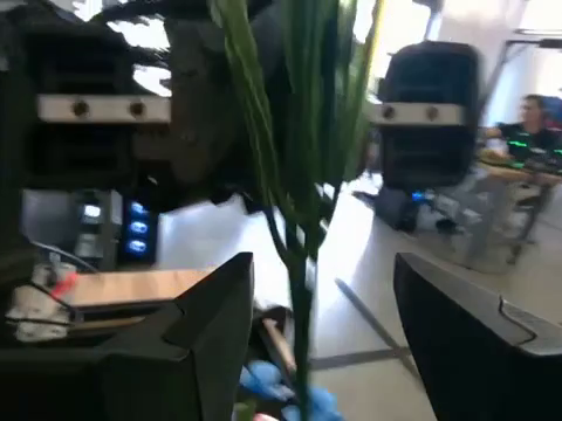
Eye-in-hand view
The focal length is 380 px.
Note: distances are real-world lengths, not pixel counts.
The spot at pixel (54, 359) lies at a distance from the spot at pixel (426, 219) of about 3751 mm.
Seen from the camera, the spot at pixel (54, 359) lies at a depth of 37 mm.
Along the camera's viewing axis, the spot at pixel (143, 151) is 145 mm out.
The distance from the camera to the spot at pixel (52, 256) comes out to 641 mm.
From the viewpoint of this photo, the spot at pixel (461, 122) is 156 mm away.
